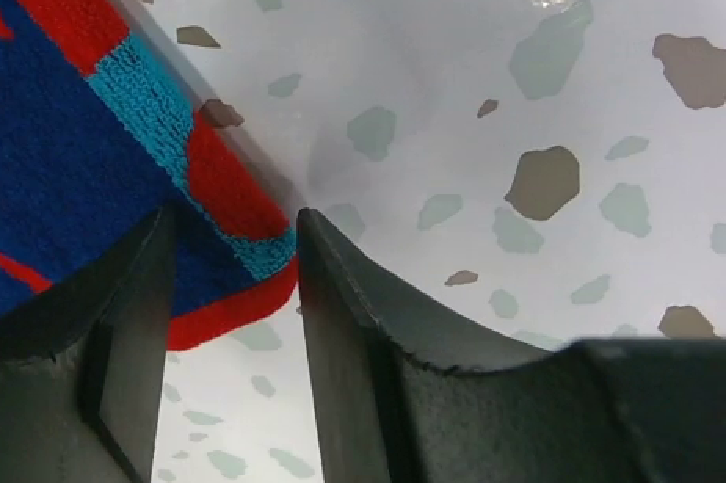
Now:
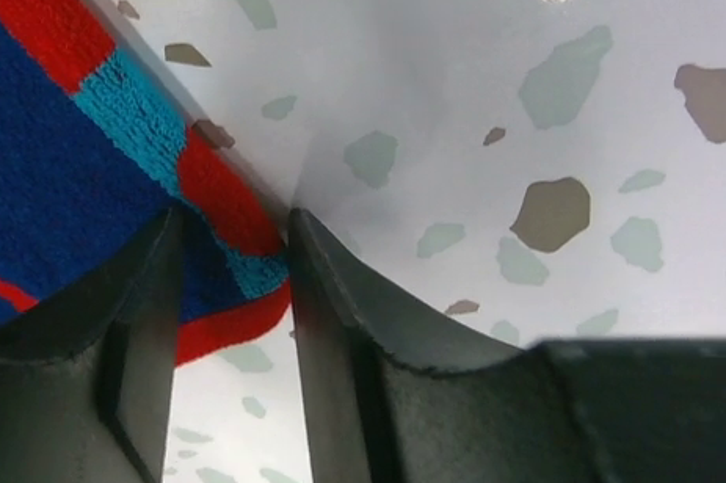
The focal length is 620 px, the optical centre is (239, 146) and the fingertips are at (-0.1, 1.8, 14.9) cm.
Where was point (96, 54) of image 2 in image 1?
[111, 37]
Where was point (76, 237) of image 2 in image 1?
[86, 225]
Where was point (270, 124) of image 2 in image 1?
[276, 102]
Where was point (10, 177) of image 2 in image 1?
[27, 162]
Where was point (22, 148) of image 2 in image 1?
[39, 132]
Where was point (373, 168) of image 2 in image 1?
[374, 142]
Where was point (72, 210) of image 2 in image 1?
[84, 197]
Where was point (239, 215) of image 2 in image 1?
[245, 199]
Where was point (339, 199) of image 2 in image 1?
[342, 172]
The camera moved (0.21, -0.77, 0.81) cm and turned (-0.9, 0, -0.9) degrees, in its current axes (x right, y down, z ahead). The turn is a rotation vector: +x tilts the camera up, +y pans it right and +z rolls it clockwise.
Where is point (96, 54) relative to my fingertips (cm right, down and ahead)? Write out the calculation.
In image 1: (111, 37)
Lens distortion: small
Without the rotation = (111, 37) rotated by (0.9, 0, 0.9) degrees = (112, 25)
Shift in y = 25 - 54 = -29 px
Pixels from centre = 25 - 146 = -121 px
Depth = (focal length * move down - pixels from centre * move ahead) / shift = (620 * (-0.77) - (-121) * 0.81) / (-29) = (-477.4 - (-98.01)) / (-29) = -379.39 / (-29) = 13.1 cm
Right of the camera = (x - centre x) * depth / focal length = (96 - 239) * 13.1 / 620 = -3.0 cm
Down from the camera = (y - centre y) * depth / focal length = (54 - 146) * 13.1 / 620 = -1.9 cm
Offset = (right, down, depth) - fingertips = (-3.0, -1.9, 13.1) - (-0.1, 1.8, 14.9) = (-2.9, -3.7, -1.8) cm
Between the fingers? no
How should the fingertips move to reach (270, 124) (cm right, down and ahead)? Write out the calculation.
In image 1: (276, 102)
Lens distortion: small
Without the rotation = (276, 102) rotated by (0.9, 0, 0.9) degrees = (277, 93)
Shift in y = 93 - 124 = -31 px
Pixels from centre = 93 - 146 = -53 px
Depth = (focal length * move down - pixels from centre * move ahead) / shift = (620 * (-0.77) - (-53) * 0.81) / (-31) = (-477.4 - (-42.93)) / (-31) = -434.47 / (-31) = 14.0 cm
Right of the camera = (x - centre x) * depth / focal length = (270 - 239) * 14.0 / 620 = 0.7 cm
Down from the camera = (y - centre y) * depth / focal length = (124 - 146) * 14.0 / 620 = -0.5 cm
Offset = (right, down, depth) - fingertips = (0.7, -0.5, 14.0) - (-0.1, 1.8, 14.9) = (0.8, -2.3, -0.9) cm
Between the fingers? no
